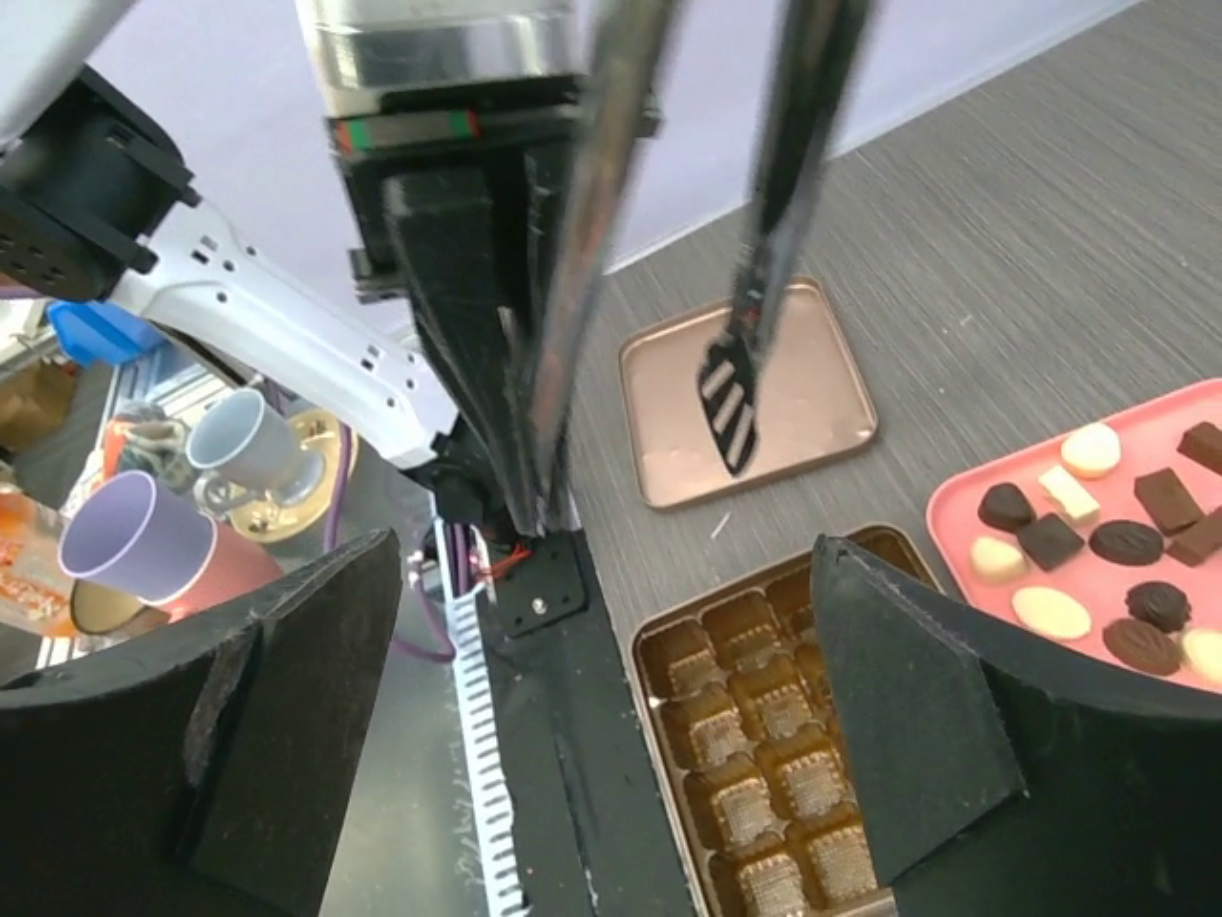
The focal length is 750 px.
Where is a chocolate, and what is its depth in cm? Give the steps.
Location: (1159, 491)
Endpoints: (1148, 474), (1185, 527)
Apparent span = sqrt((1185 - 1148)^2 + (527 - 474)^2) = 65 px
Physical span: about 3.5 cm
Distance = focal length * physical span / apparent span = 750 * 3.5 / 65 = 40.4 cm
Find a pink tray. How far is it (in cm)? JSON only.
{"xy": [1152, 428], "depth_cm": 46.5}
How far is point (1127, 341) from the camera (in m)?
0.506
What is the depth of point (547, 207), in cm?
17.2
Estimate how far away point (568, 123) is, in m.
0.171
